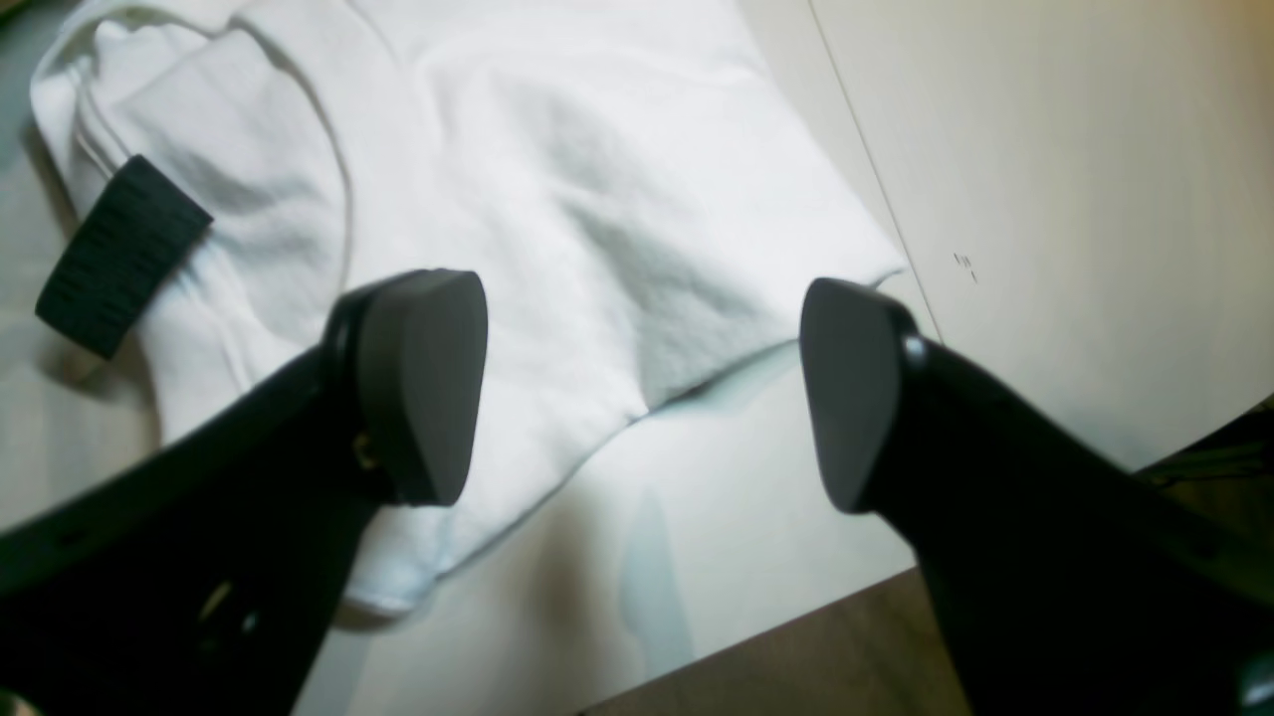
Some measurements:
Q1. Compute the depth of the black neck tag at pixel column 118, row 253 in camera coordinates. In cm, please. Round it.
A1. 13cm.

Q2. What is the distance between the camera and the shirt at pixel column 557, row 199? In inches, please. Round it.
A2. 7in.

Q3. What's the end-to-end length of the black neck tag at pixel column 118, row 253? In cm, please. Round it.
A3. 5cm.

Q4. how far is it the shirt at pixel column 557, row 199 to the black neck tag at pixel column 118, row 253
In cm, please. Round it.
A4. 12cm.

